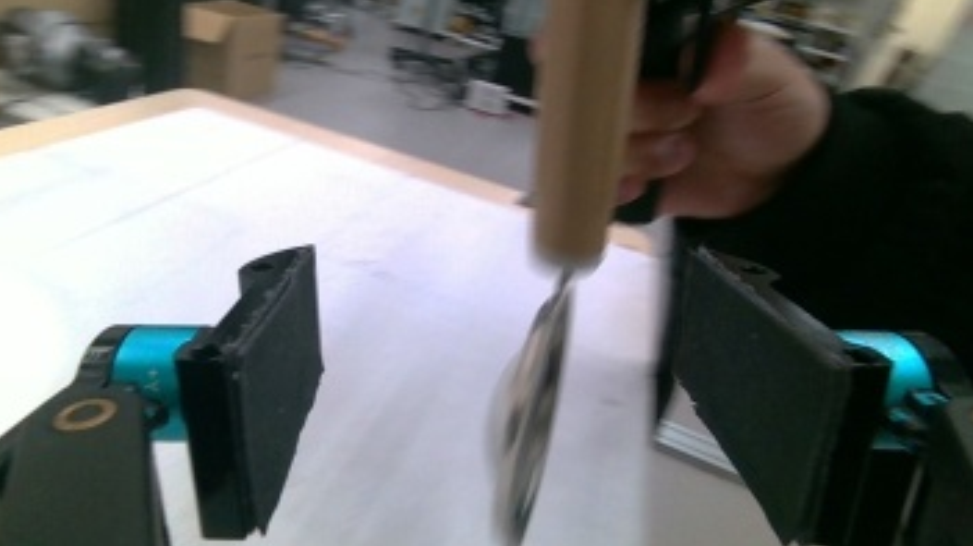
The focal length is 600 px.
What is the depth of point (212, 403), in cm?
7.1
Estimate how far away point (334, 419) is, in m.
0.295
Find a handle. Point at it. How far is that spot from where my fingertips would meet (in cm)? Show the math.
Where the fingertips would meet: pixel (495, 293), depth ≈ 11.2 cm
Handle: pixel (597, 4), depth ≈ 13.4 cm
Forward = object depth − fingertip depth = 13.4 − 11.2 = 2.2 cm
Right of the fingertips ≈ 2.5 cm
Down from the fingertips ≈ -6.4 cm
Total distance = √(forward² + right² + down²) = √(2.2² + 2.5² + (-6.4)²) = 7.2 cm
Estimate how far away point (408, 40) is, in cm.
402.6
